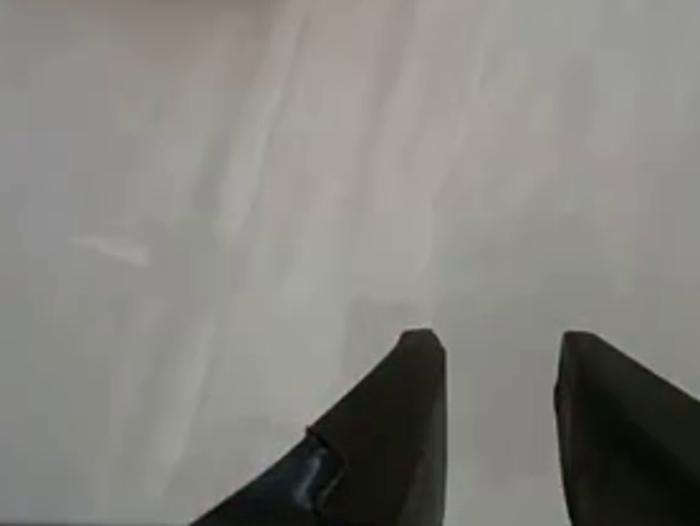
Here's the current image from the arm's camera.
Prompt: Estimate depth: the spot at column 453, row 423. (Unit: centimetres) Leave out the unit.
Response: 20.2

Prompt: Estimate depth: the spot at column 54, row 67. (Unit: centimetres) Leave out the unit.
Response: 22.4

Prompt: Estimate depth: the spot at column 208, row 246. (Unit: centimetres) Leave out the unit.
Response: 21.5

